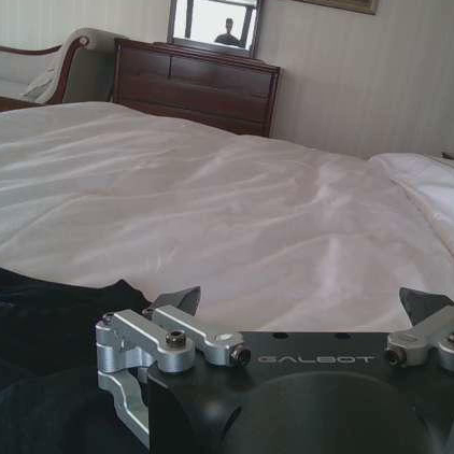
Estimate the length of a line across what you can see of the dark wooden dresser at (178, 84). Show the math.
Actual size: about 113.2 cm
Opposite edges: (116, 73), (275, 101)
Size in the image = sqrt((275 - 116)^2 + (101 - 73)^2) = 161 px
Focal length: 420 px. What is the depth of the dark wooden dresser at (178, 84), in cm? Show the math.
Distance = focal length * actual size / size in the image = 420 * 113.2 / 161 = 295.3 cm
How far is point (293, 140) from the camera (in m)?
3.489
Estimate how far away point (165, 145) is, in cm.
106.3
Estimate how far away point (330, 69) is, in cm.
333.1
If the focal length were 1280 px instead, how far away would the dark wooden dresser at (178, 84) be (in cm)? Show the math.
Distance = focal length * actual size / size in the image = 1280 * 113.2 / 161 = 900.0 cm
